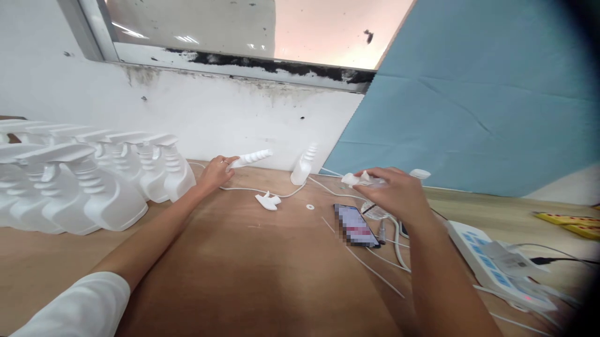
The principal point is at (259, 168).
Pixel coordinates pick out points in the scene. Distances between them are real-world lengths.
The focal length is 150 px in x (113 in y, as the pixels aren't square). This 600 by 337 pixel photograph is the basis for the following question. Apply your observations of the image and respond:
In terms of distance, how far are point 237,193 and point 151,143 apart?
307mm

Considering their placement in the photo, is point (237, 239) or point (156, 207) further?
point (156, 207)

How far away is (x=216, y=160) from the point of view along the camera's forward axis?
40.6 centimetres

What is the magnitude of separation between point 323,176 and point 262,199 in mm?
370

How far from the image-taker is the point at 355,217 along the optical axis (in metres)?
0.441

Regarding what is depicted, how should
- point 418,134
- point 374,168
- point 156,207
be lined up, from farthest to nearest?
1. point 418,134
2. point 156,207
3. point 374,168

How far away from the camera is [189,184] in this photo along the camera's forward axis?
16.85 inches

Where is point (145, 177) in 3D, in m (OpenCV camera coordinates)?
(-0.290, 0.030, 0.379)

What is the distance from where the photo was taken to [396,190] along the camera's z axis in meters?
0.230

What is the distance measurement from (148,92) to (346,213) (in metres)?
0.837

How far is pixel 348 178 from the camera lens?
31.5 centimetres

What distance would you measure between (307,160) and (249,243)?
375 millimetres

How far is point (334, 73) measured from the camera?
0.465 meters

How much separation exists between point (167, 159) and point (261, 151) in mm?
229

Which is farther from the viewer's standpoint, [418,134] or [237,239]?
[418,134]

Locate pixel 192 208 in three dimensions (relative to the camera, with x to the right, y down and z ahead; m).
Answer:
(-0.147, 0.115, 0.329)

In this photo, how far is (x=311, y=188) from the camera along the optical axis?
1.870ft

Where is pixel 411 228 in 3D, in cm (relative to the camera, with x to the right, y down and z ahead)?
(22.3, 11.5, 21.8)

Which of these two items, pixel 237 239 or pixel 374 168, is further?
pixel 237 239

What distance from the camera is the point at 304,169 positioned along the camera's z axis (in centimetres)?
53.1

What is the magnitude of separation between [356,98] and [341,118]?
0.272ft

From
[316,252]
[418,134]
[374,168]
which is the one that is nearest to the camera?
[374,168]

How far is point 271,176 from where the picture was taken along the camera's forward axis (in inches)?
24.44
